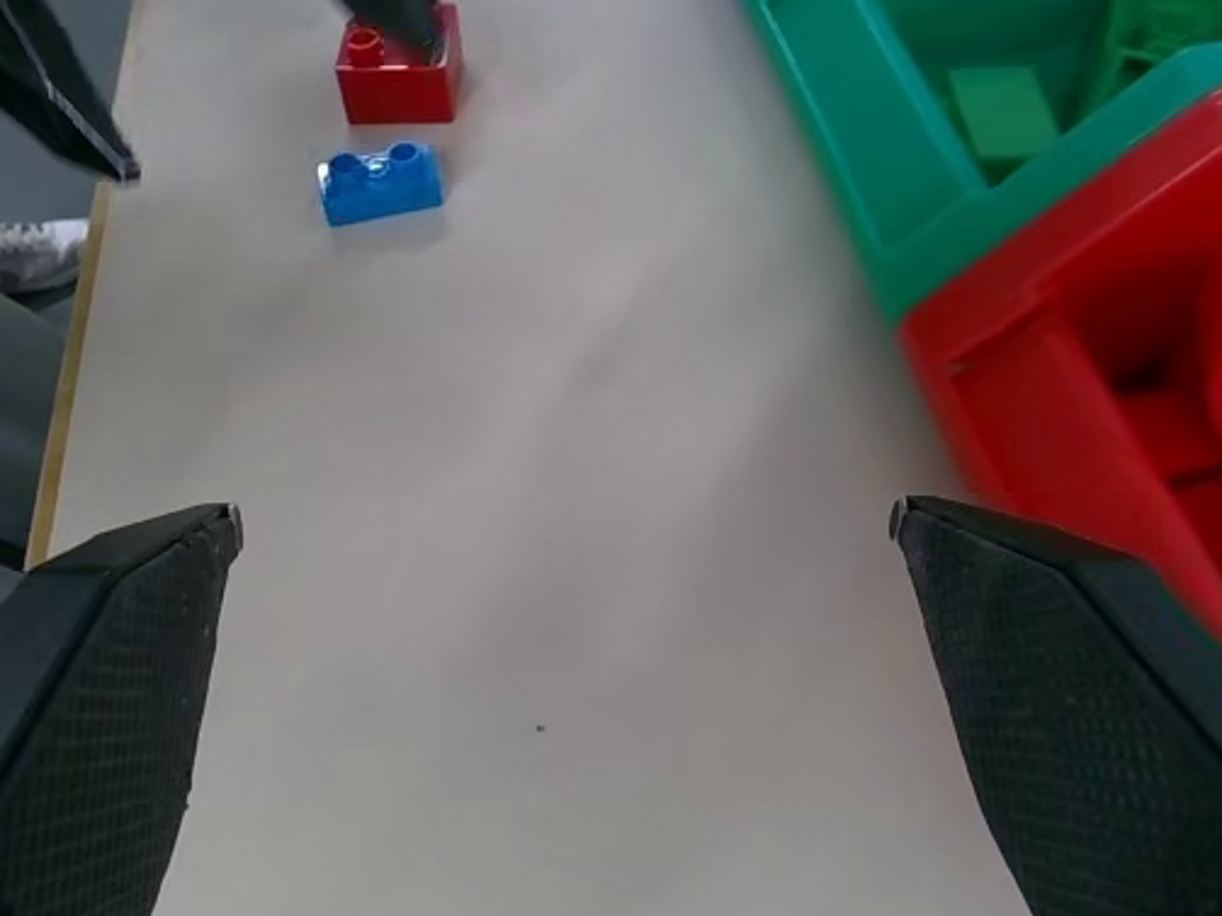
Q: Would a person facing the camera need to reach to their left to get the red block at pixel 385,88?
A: No.
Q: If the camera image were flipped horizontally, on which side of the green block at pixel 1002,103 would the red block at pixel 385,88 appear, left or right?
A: Right.
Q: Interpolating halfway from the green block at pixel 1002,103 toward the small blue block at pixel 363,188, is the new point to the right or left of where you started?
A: Left.
